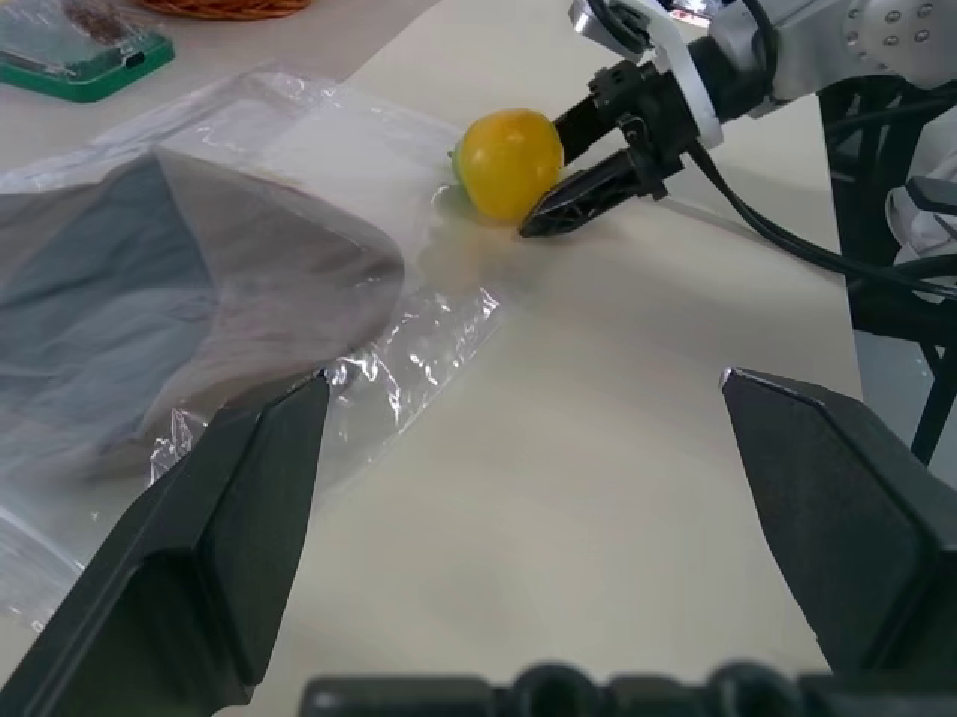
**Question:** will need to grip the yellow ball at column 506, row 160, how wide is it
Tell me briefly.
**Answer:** Probably around 6.2 cm.

